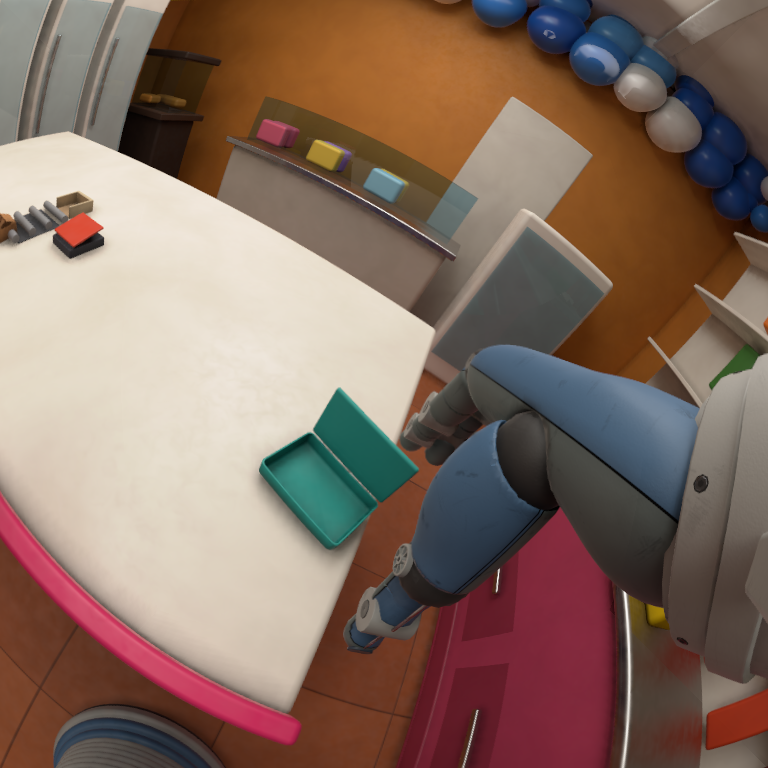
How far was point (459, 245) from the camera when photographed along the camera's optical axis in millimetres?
2412

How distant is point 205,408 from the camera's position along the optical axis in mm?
448

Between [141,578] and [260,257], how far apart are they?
77.5cm

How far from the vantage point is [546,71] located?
1558 millimetres

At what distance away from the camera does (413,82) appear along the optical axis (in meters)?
1.91

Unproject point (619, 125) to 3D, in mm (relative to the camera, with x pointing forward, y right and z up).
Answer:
(1608, 1867, 2049)

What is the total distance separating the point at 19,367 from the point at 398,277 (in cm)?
226.3

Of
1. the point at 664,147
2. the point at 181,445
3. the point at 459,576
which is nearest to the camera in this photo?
the point at 459,576

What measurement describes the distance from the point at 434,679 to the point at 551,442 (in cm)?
145.9

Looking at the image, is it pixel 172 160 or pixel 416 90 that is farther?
pixel 172 160

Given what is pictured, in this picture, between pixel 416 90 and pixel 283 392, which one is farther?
pixel 416 90

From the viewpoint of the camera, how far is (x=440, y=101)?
6.437 ft

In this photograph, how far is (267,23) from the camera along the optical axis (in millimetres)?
1688

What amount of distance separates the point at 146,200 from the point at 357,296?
0.74 metres

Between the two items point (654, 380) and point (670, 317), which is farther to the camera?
point (670, 317)

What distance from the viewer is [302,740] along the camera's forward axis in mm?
677

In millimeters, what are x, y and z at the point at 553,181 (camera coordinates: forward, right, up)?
(2075, 1342, 1604)

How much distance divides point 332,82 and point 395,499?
325.5 cm

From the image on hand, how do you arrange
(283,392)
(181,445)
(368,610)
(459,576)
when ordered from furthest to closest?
(283,392)
(181,445)
(368,610)
(459,576)

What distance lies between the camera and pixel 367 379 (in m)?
0.68

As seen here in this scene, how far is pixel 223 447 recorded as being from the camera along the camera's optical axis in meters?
0.42

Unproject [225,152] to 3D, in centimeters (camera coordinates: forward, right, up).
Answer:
(258.0, -162.2, 236.9)

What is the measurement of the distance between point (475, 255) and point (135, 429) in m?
2.76
